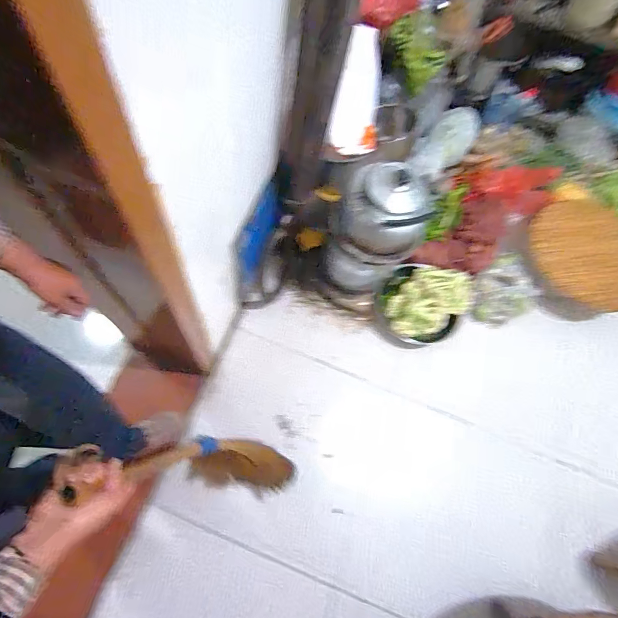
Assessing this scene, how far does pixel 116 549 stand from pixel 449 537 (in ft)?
3.394

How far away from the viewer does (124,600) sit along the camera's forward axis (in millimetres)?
994

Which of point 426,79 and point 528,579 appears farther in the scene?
point 426,79

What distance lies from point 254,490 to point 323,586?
33.0cm

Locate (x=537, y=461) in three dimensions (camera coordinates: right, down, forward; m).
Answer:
(0.806, 0.541, 1.381)

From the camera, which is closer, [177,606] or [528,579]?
[177,606]

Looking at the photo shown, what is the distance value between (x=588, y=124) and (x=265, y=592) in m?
2.385

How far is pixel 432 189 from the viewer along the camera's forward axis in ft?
3.463

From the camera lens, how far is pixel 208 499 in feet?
3.796

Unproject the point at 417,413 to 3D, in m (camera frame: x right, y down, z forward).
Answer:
(0.375, 0.365, 1.333)

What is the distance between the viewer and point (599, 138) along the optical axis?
1.897 meters

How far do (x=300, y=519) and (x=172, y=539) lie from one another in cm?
38.7

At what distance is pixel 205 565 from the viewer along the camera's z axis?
1.070 metres

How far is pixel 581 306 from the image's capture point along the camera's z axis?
58.47 inches

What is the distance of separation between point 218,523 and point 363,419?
1.863 ft

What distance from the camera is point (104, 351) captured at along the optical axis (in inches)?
48.98

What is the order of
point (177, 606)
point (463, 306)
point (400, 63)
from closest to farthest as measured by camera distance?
point (177, 606), point (463, 306), point (400, 63)

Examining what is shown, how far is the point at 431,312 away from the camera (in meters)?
1.349

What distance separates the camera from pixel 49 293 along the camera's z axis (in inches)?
20.79

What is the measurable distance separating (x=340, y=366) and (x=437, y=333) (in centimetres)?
35.9

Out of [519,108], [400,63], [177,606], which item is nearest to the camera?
[177,606]

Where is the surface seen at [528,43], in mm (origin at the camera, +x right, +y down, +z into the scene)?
(964, -1172, 1704)

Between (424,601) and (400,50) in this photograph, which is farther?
(400,50)
